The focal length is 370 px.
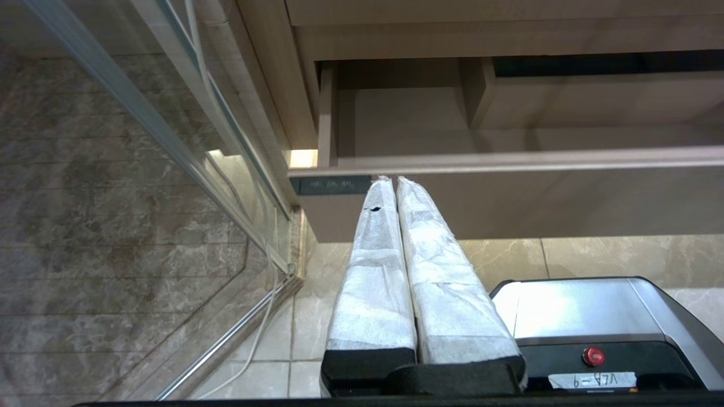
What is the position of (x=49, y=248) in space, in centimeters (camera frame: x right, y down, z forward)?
(-66.3, 8.2, 78.1)

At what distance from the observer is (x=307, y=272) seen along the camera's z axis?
794 mm

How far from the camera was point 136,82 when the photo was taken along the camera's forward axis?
283 millimetres

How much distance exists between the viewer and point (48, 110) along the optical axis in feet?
3.049

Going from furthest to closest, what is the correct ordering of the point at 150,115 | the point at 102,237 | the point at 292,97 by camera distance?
the point at 102,237 > the point at 292,97 > the point at 150,115

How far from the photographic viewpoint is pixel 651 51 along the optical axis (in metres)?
0.512

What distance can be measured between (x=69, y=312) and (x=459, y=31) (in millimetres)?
877

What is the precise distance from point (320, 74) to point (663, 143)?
594 mm

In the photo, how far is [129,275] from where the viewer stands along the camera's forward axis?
2.475 feet

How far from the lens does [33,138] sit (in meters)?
0.898

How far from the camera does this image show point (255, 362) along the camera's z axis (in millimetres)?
708

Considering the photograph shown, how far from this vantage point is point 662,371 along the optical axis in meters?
0.488

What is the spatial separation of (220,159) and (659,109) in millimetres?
692

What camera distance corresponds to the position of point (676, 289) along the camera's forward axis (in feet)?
2.388

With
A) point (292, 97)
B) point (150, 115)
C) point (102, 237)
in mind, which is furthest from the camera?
point (102, 237)

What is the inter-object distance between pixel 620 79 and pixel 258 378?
80.2 centimetres

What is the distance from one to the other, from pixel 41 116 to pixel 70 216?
32.2 centimetres

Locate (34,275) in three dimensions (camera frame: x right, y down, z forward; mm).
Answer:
(-675, 137, 760)

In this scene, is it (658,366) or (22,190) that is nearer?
(658,366)

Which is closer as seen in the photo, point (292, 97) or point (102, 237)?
point (292, 97)

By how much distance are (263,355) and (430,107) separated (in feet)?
1.890

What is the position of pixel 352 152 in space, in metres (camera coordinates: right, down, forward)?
(-0.008, -0.100, 0.632)
